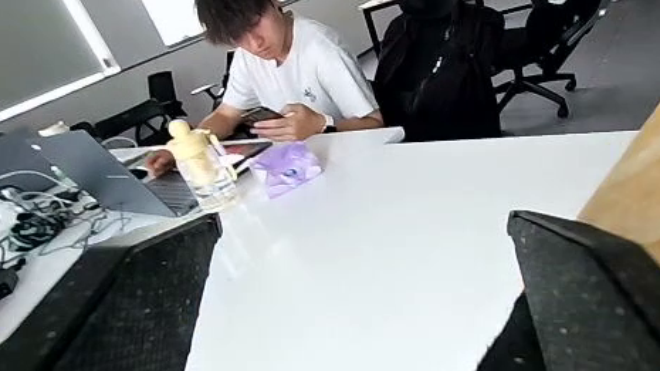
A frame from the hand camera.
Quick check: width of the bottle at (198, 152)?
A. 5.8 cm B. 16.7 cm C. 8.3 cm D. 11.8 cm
C
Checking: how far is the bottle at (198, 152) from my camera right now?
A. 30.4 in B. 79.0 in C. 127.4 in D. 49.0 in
A
